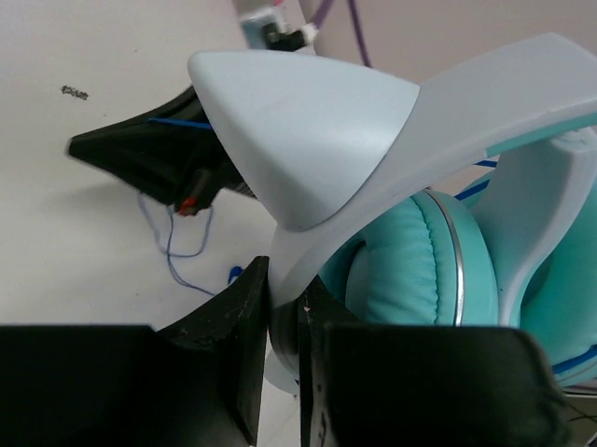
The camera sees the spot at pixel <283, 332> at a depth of 0.109 m.
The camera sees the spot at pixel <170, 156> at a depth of 0.260 m.
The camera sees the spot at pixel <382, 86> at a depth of 0.082 m.
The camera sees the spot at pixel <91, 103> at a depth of 0.450 m.
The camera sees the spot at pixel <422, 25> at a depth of 0.695 m.
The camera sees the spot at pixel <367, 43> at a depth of 0.773 m.
